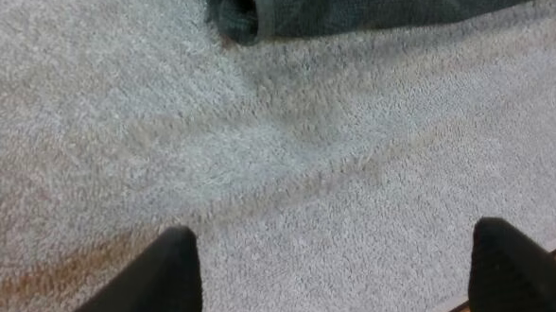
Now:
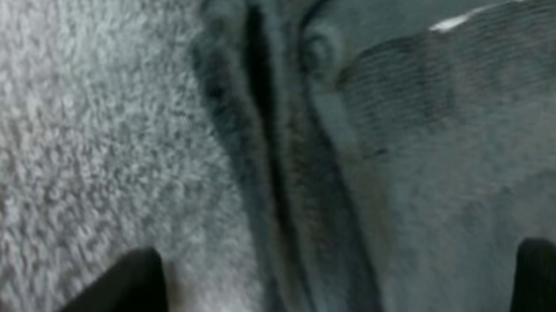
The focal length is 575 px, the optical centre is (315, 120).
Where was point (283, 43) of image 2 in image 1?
out of view
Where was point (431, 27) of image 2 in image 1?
out of view
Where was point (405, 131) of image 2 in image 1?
out of view
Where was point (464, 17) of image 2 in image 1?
out of view
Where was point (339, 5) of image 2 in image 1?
out of view
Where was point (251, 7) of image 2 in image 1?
out of view
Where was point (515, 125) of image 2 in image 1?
out of view
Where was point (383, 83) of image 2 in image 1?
out of view
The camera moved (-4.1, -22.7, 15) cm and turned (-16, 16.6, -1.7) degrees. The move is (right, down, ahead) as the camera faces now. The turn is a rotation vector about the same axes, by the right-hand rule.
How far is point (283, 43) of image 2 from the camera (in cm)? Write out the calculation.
Match in image 1: out of view, so can't triangulate
Depth ~ 10.4 cm
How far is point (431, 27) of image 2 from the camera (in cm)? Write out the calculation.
Match in image 1: out of view, so can't triangulate
Depth ~ 12.5 cm
